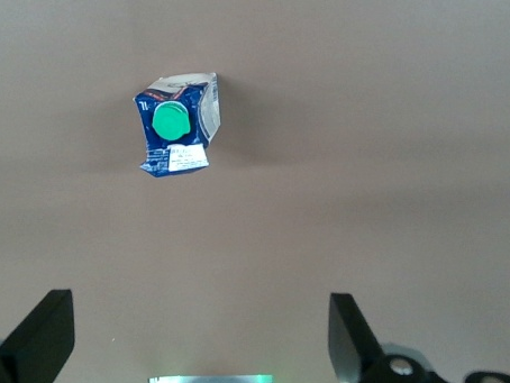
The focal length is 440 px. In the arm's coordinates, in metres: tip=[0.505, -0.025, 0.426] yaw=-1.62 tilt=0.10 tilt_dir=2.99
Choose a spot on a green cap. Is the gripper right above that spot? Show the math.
Green cap: pixel (170, 121)
Going straight down, the gripper lands at: (226, 122)
Gap right in the picture ≈ -0.045 m
Gap up in the picture ≈ 0.033 m
Picture right, in the arm's axes = (cos(yaw), sin(yaw)) = (cos(-1.62), sin(-1.62)) = (-0.049, -0.999)
Picture up, in the arm's axes = (-sin(yaw), cos(yaw)) = (0.999, -0.049)
Move = gap right × picture right + gap up × picture up = -0.045 × (-0.049, -0.999) + 0.033 × (0.999, -0.049) = (0.035, 0.043) m
Target = tip + move = (0.505, -0.025) + (0.035, 0.043) = (0.540, 0.018) m
Distance to move = √(0.035² + 0.043²) = 0.055 m
Lined up (within 0.02 m)? 0.055 ≥ 0.02, so no
